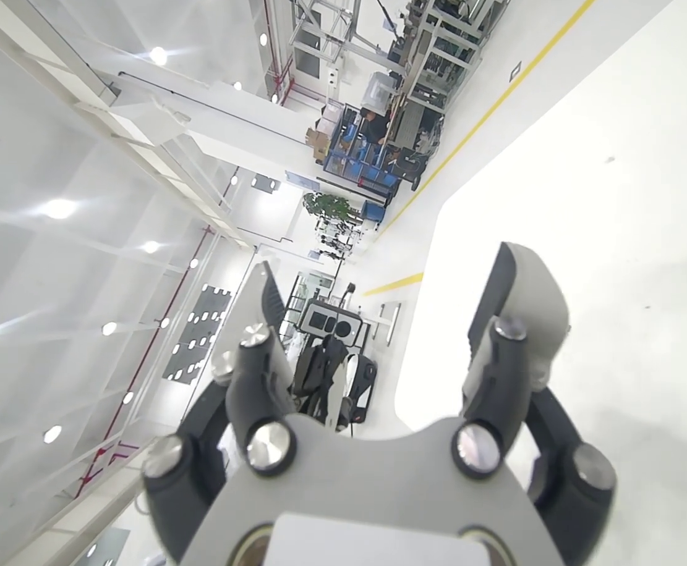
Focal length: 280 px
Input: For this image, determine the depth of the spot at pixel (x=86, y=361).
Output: 589 cm
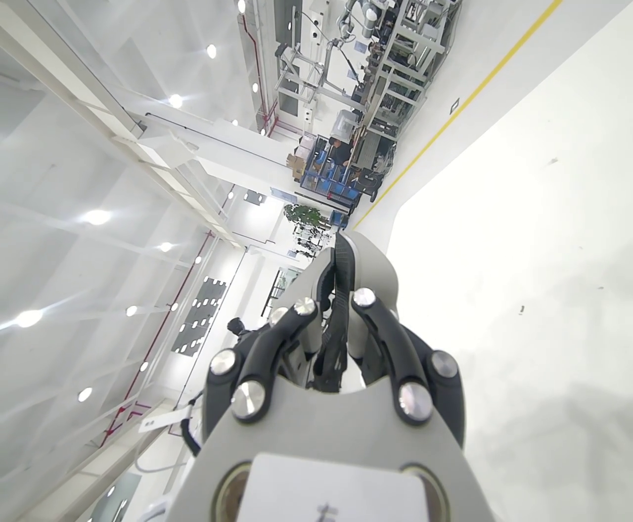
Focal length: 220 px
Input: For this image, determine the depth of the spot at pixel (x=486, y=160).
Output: 44 cm
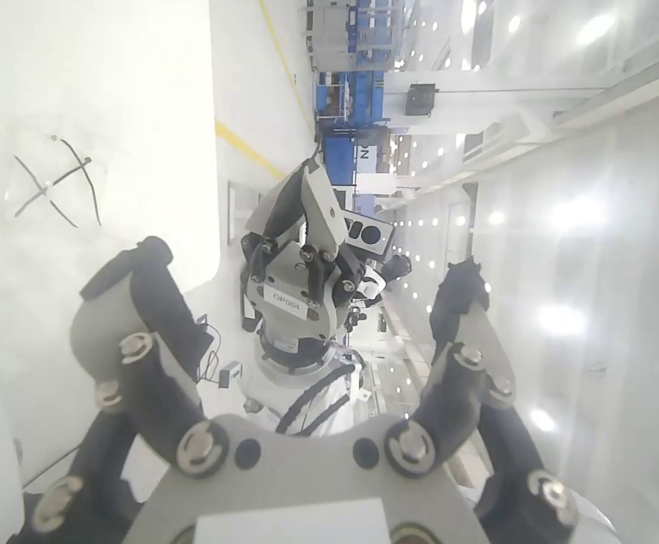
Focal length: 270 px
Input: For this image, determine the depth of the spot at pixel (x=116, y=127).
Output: 30 cm
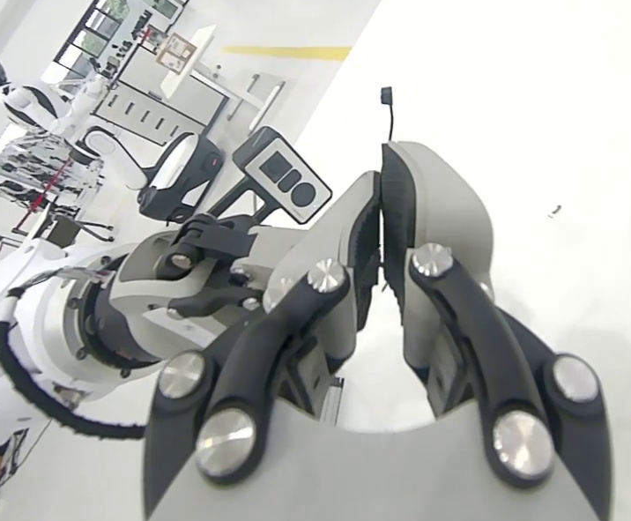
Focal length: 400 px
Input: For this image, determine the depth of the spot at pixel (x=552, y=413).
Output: 7 cm
